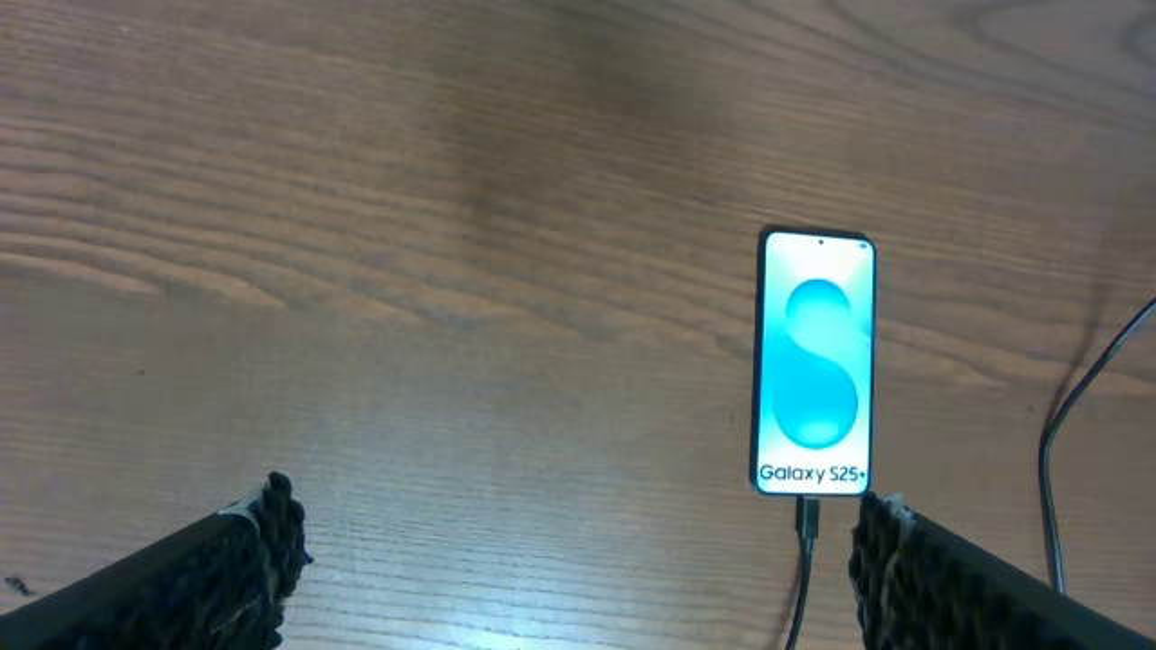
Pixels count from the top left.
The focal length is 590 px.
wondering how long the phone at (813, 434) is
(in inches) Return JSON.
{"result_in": 6.2}

